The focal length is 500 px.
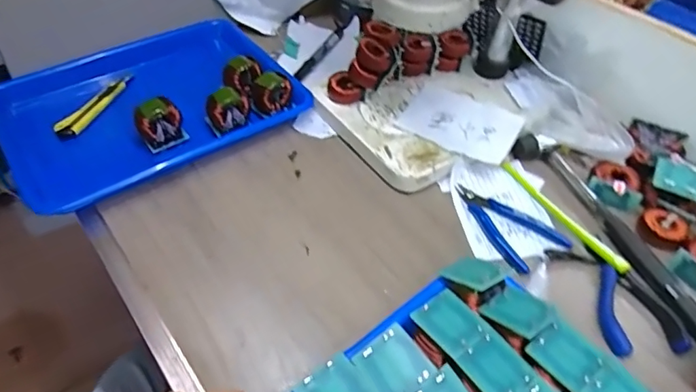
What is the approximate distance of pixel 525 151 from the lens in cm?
59.7

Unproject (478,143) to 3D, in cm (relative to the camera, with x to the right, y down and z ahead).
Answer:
(15.0, -6.1, 58.2)

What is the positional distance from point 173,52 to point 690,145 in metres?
0.668

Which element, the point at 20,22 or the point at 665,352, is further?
the point at 20,22

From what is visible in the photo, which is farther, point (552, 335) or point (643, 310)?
point (643, 310)

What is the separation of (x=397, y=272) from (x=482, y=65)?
1.051 ft

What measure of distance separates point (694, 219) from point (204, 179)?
0.522 m

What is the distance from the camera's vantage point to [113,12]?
0.653 metres

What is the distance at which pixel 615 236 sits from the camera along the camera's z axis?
531mm

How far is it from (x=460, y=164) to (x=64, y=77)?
0.518 meters

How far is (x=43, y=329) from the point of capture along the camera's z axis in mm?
1252

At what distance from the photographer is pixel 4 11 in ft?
1.903

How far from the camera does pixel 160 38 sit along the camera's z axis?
2.256 ft

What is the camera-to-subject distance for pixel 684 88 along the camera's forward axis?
58.3 cm

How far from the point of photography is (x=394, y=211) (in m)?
0.554

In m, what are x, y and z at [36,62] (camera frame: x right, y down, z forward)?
(-0.427, -0.184, 0.667)

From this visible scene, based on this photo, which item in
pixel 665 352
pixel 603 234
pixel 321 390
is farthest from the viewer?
pixel 603 234

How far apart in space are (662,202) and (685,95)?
14.2 cm

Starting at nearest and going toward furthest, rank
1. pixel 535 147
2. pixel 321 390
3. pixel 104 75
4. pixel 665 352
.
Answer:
pixel 321 390, pixel 665 352, pixel 535 147, pixel 104 75

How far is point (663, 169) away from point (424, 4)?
31.2 centimetres

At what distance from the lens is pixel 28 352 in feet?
4.062

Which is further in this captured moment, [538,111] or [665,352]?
[538,111]

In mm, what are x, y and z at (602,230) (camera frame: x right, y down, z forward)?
(268, 35, 542)
